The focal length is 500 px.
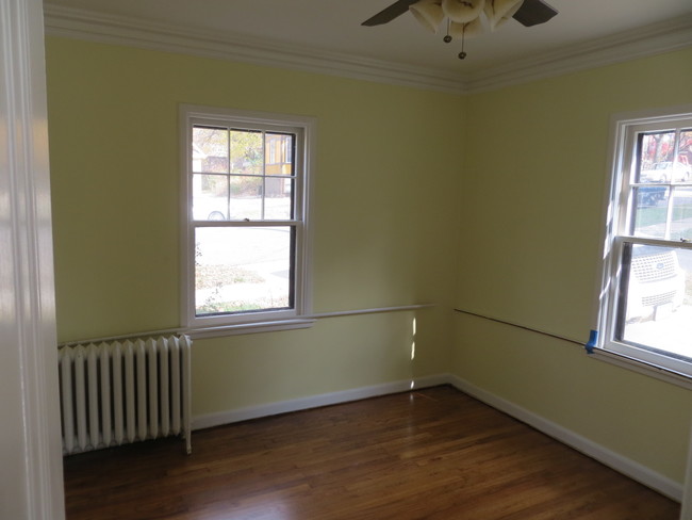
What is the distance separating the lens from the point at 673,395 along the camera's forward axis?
290 centimetres

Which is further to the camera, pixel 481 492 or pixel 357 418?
pixel 357 418

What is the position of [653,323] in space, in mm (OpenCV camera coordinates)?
(1891, 390, 3100)

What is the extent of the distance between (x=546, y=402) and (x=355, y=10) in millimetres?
2912

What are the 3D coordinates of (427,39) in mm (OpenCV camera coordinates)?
(522, -1410, 3229)

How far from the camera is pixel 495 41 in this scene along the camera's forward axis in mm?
3217

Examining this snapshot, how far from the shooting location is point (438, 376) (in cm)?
448

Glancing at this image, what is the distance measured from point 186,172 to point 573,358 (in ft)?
9.43

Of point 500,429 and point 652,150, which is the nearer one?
point 652,150

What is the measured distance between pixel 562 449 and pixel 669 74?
243 cm

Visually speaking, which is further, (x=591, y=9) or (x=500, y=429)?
(x=500, y=429)

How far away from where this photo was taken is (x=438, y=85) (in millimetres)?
4094

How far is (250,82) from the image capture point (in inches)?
133

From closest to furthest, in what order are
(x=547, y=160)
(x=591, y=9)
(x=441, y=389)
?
(x=591, y=9) < (x=547, y=160) < (x=441, y=389)

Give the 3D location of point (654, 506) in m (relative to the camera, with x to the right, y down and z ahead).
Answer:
(1.72, 1.37, 2.81)

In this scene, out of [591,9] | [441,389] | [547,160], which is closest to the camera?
[591,9]

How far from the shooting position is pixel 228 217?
3.46 meters

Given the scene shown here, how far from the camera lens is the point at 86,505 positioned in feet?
8.70

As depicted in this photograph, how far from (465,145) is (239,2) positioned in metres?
2.32

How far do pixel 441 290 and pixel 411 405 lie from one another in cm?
101

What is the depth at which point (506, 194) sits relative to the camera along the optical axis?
3926 millimetres

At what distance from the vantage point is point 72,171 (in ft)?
9.79

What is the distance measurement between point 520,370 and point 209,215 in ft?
8.44
